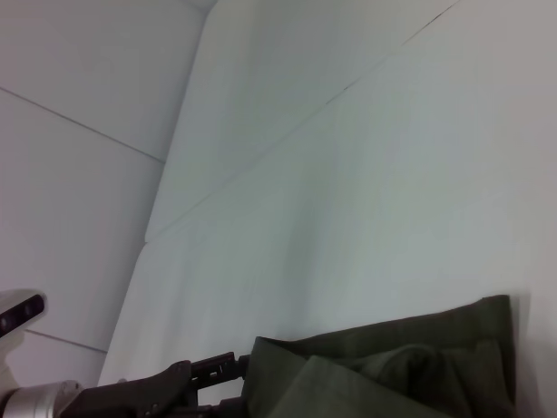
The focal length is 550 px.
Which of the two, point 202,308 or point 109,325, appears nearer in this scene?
point 202,308

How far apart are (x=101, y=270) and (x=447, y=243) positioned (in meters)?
0.788

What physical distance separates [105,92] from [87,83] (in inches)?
1.43

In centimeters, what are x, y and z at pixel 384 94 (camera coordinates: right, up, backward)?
(9.5, 10.3, -49.7)

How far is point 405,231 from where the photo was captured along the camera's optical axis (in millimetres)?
398

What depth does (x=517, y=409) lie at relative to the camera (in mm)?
272

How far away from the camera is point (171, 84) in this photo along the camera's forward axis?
1.193 m

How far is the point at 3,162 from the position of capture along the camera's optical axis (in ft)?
3.119

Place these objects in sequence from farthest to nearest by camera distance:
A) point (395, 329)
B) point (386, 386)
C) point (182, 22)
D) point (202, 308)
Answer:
point (182, 22)
point (202, 308)
point (395, 329)
point (386, 386)

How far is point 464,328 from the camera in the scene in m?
0.307

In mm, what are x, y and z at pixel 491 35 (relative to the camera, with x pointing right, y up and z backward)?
(155, 126, -403)

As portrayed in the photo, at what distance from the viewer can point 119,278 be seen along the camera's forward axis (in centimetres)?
102.4

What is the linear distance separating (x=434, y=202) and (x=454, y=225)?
0.100 ft

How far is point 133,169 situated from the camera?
108.9 centimetres

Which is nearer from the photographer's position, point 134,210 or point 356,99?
point 356,99

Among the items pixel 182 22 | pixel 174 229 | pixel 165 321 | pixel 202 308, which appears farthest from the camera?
pixel 182 22

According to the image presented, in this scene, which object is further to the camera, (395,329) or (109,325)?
(109,325)

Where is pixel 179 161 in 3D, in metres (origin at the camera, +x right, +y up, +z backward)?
(-0.184, 0.088, -1.021)

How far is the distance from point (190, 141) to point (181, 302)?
372 mm

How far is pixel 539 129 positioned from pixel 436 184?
0.079 meters

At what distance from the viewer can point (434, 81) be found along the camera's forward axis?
1.446 ft

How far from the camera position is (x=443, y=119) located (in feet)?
1.354

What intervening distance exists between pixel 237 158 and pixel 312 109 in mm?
181
